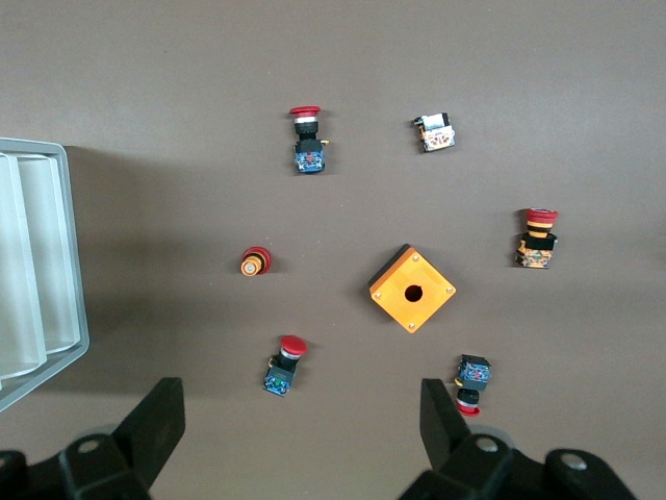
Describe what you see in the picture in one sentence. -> Several red-capped push buttons, a small electrical block and a yellow box with a round hole are spread out on a grey surface, with a pale divided tray at the left and black gripper fingers at the bottom.
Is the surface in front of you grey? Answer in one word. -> Yes
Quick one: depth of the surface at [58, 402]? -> I'd say 0.593 meters.
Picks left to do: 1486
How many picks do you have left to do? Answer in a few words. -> 1486 picks
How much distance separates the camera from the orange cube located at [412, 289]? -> 0.492 meters from the camera.
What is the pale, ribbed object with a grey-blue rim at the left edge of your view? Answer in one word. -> Tray
